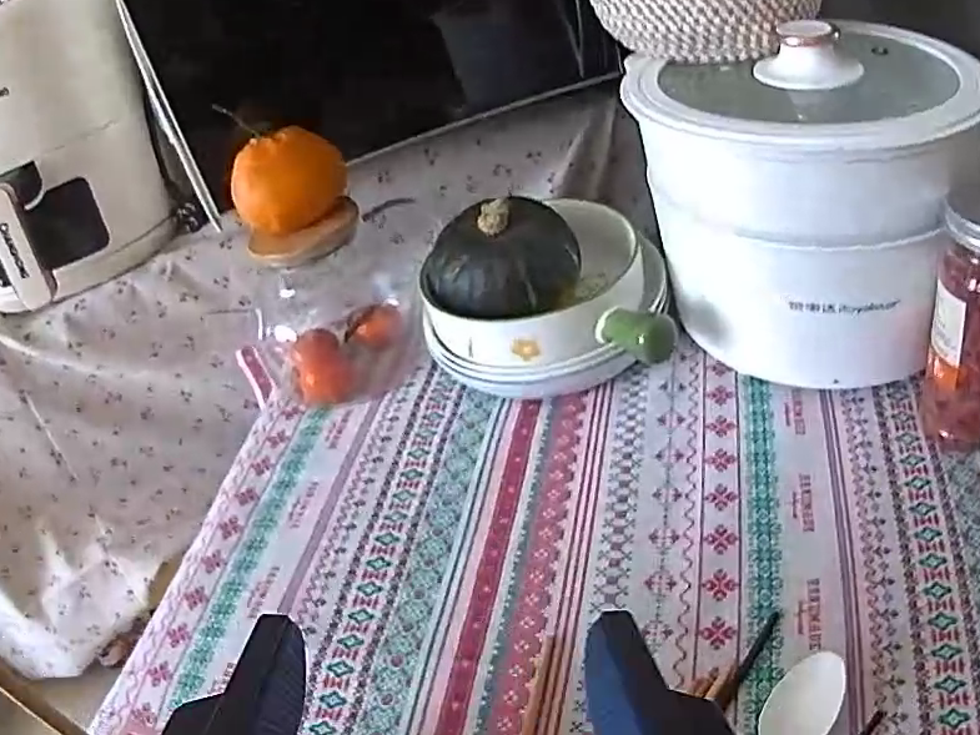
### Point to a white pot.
column 803, row 222

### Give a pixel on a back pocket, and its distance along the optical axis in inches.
Can't see any back pocket.

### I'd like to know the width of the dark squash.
4.1 inches.

